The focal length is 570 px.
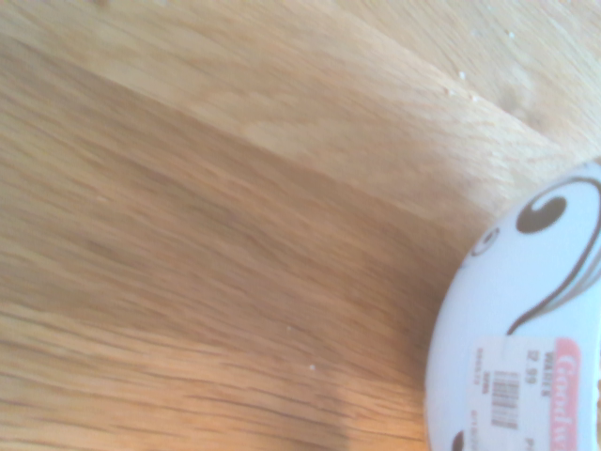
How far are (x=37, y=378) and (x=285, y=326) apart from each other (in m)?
0.056

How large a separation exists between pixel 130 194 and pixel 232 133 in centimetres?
3.0

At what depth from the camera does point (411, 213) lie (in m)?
0.170

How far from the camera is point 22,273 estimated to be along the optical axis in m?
0.109

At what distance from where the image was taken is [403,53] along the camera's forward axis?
0.176m

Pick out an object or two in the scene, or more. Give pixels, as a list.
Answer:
- price sticker (521, 396)

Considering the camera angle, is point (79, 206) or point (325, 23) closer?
point (79, 206)

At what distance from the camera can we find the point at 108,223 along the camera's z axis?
0.119 meters

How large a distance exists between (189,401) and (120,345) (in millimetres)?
20

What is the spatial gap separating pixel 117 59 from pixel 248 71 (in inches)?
1.28

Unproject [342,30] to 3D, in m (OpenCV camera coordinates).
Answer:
(0.012, -0.056, 0.163)

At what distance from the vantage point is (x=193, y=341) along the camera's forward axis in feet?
0.415

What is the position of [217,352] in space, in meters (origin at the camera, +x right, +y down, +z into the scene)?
(-0.019, 0.029, 0.129)

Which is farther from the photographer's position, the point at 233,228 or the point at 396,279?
the point at 396,279

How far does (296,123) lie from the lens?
0.150 metres

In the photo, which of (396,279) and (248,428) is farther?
(396,279)

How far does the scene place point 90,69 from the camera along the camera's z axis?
120 millimetres

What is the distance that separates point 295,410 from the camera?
0.139 metres
